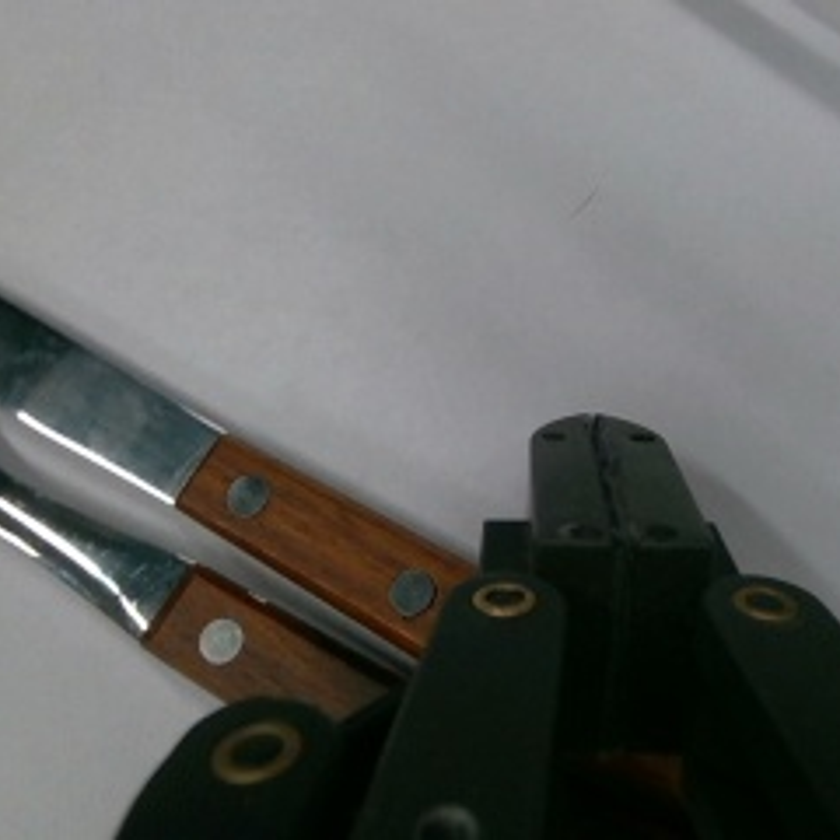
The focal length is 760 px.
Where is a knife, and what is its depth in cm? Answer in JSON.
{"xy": [376, 572], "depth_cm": 8.7}
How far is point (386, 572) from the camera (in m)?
0.087
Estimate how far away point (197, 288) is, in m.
0.126
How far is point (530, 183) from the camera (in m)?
0.132
